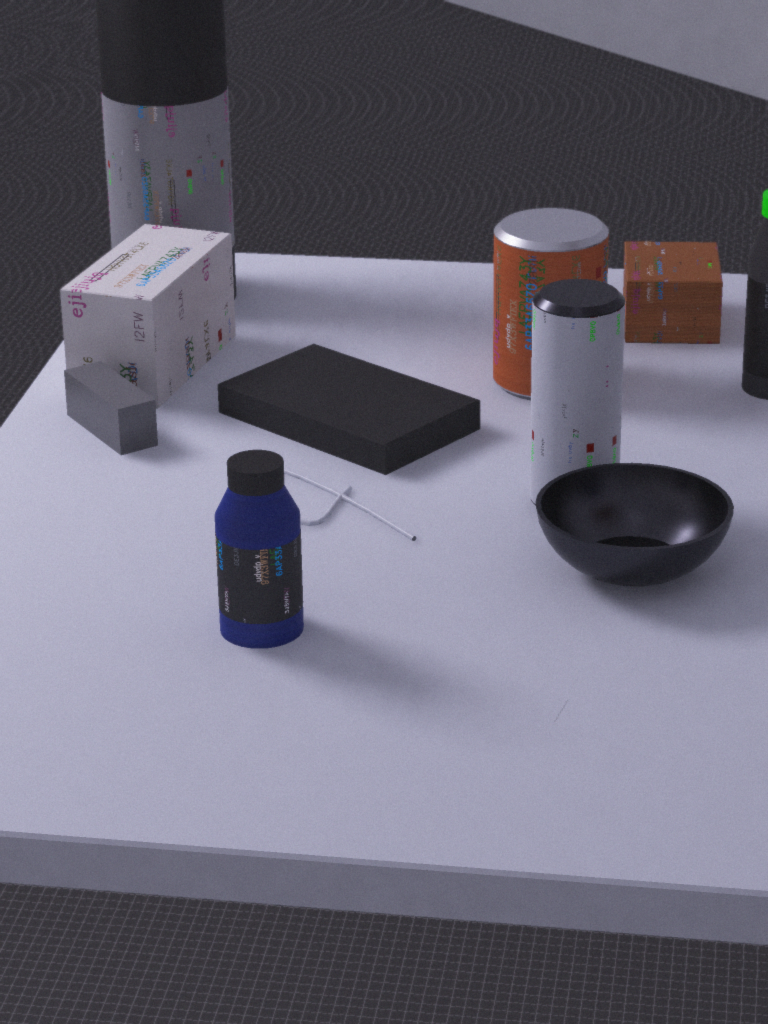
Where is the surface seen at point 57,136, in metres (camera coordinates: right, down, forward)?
(-0.672, -0.773, 5.044)

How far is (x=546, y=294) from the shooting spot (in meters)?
1.403

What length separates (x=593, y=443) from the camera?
1419 millimetres

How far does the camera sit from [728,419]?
157.0cm

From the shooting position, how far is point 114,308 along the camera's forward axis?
5.170 ft

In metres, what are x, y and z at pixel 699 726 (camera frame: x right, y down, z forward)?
(0.159, 0.108, 1.233)

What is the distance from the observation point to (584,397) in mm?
1405

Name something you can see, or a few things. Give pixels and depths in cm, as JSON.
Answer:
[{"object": "can", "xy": [575, 378], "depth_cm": 140.0}, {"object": "bottle", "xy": [258, 554], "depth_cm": 128.5}]

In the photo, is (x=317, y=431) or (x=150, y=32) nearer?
(x=317, y=431)

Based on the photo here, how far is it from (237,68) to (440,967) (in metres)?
3.327

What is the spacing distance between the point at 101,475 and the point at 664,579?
1.212 feet

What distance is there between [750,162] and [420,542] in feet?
11.655

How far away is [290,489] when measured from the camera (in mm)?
1486

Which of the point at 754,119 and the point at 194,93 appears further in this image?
the point at 754,119

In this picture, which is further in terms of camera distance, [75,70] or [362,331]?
[75,70]

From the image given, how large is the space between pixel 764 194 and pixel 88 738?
0.598 metres

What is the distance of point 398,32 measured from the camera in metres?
5.727

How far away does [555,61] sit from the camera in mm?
5490
